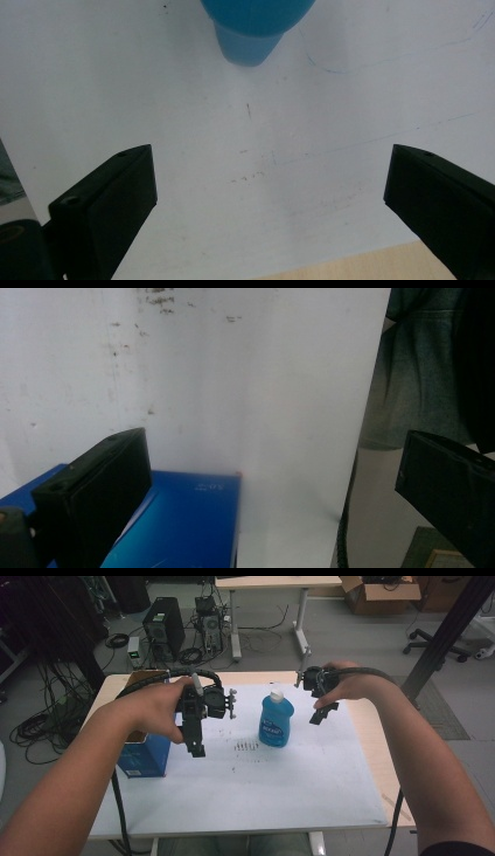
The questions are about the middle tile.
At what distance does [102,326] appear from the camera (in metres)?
0.277

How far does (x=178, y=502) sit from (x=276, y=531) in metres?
0.160

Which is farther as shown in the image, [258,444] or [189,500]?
[258,444]

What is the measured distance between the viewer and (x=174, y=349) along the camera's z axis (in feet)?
0.931

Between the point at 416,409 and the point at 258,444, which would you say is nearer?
the point at 258,444

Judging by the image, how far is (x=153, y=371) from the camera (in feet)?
0.960

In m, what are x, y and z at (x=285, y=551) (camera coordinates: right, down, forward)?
(0.056, 0.183, 0.376)

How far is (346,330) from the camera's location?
274mm

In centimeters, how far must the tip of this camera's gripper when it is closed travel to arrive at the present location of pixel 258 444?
20.7

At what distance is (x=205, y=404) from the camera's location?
0.997 feet

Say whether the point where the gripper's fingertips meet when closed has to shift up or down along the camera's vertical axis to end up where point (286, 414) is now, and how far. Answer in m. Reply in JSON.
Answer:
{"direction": "up", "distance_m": 0.024}

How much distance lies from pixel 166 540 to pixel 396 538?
129.3 centimetres

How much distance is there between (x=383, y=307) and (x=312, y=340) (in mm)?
80

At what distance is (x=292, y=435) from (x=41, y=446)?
0.325 m

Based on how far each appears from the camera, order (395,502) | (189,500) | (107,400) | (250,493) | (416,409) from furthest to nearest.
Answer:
(395,502)
(416,409)
(250,493)
(107,400)
(189,500)

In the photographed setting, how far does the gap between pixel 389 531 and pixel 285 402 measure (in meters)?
1.172

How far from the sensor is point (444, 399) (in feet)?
1.260

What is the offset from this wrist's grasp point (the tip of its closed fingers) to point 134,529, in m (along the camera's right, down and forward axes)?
(-0.115, 0.086, 0.120)

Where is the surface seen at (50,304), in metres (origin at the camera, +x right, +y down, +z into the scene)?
(-0.213, -0.133, 0.271)

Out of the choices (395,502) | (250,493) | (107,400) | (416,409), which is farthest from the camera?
(395,502)

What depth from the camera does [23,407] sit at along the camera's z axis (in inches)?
12.24

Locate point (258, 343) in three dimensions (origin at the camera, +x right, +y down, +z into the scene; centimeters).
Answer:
(1.2, -9.4, 28.0)

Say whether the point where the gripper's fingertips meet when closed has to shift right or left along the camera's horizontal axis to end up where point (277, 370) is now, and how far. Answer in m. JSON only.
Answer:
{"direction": "right", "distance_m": 0.024}

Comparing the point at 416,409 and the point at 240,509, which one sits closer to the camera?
the point at 240,509

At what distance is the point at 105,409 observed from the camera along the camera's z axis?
0.310m

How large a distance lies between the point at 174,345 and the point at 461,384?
0.403 meters

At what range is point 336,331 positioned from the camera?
0.899ft
